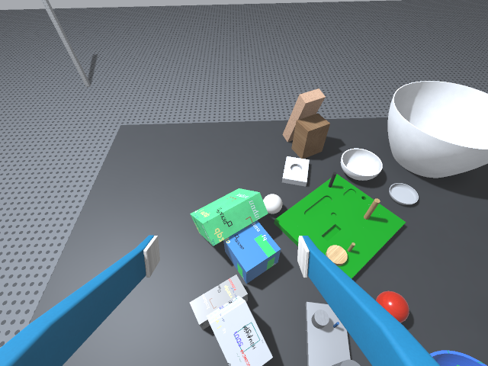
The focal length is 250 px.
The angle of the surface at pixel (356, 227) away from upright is 90°.
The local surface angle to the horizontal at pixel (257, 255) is 0°.
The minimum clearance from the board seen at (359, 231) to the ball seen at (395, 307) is 2 in.
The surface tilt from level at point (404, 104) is 73°.
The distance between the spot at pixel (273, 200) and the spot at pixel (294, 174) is 5 in.
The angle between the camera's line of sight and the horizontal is 50°.
